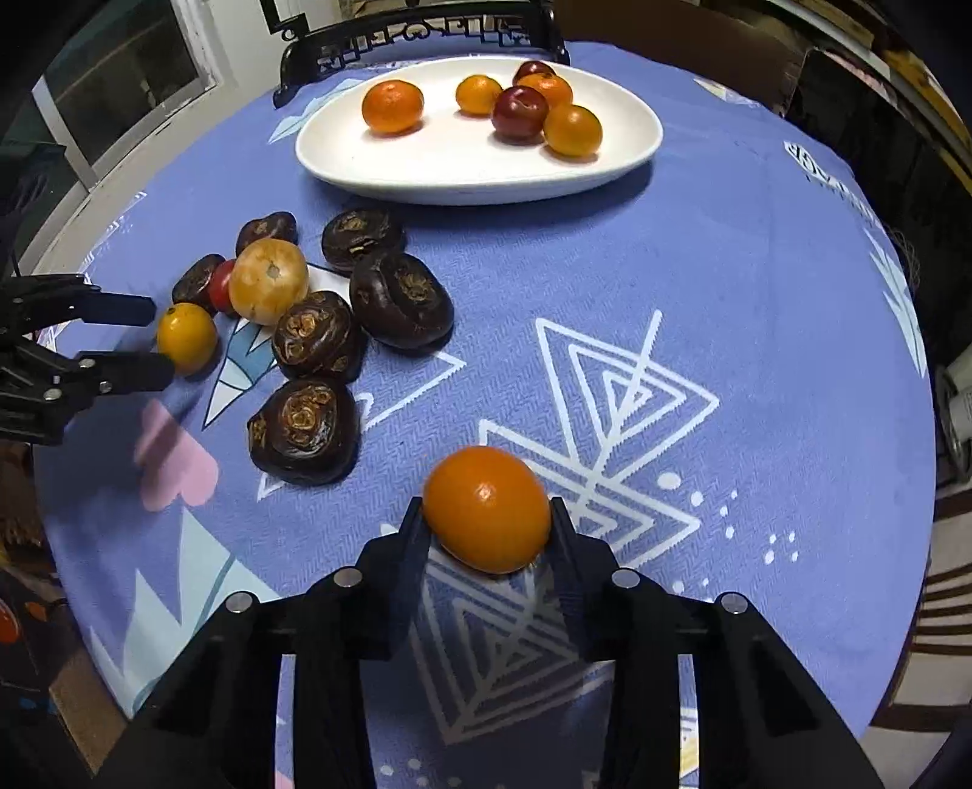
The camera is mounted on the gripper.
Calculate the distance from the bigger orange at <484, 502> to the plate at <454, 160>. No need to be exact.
8 inches.

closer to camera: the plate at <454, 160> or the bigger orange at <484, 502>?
The bigger orange.

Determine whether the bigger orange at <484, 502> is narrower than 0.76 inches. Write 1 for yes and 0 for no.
0

